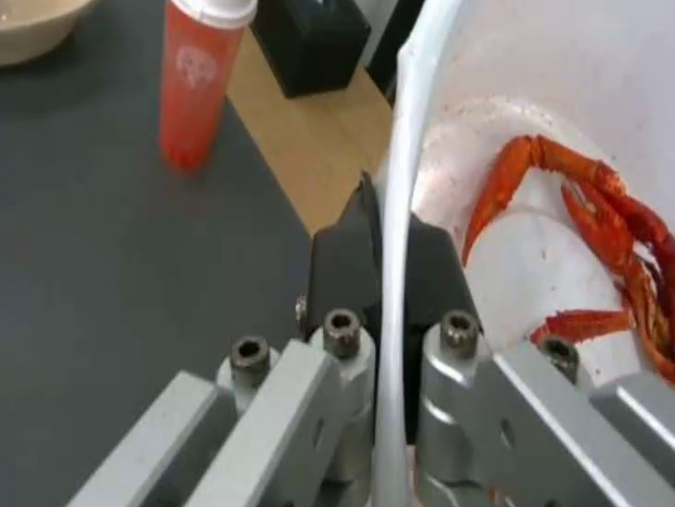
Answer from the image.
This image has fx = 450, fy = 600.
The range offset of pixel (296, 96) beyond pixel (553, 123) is 476 mm.
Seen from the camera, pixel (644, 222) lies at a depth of 194 mm.
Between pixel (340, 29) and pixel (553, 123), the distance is 487 mm.
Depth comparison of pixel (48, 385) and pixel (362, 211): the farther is pixel (48, 385).
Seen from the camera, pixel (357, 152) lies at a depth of 684 mm.
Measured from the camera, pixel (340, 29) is 633 mm away.
